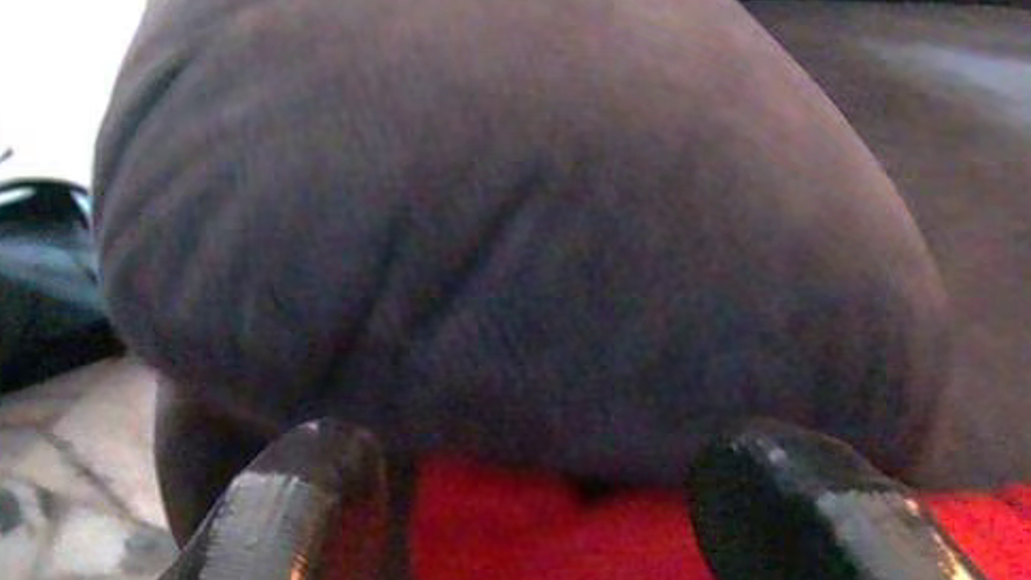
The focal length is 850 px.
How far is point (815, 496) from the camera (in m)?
0.076
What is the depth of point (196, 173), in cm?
18.5
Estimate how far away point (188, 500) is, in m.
0.279
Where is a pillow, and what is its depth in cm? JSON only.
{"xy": [462, 177], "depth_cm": 18.1}
